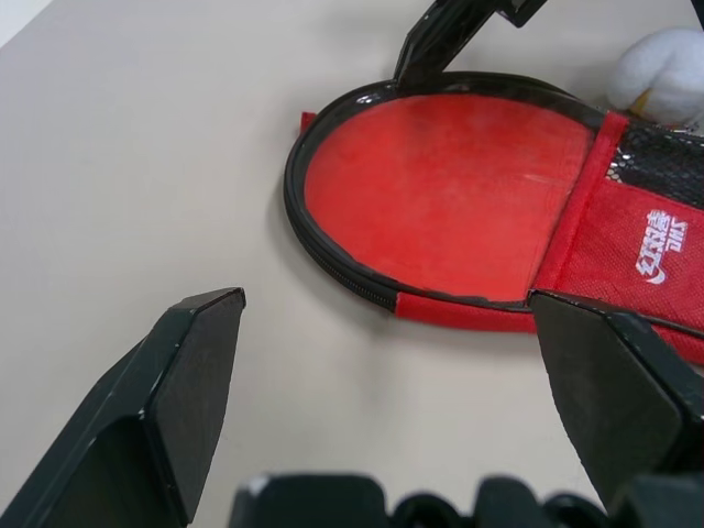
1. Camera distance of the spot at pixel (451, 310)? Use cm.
18.1
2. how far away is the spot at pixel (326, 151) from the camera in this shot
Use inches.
9.6
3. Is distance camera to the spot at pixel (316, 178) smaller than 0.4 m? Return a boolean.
True
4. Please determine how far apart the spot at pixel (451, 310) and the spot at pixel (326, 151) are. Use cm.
11.9
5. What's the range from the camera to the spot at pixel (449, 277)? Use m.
0.193
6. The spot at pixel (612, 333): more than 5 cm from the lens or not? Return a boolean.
True
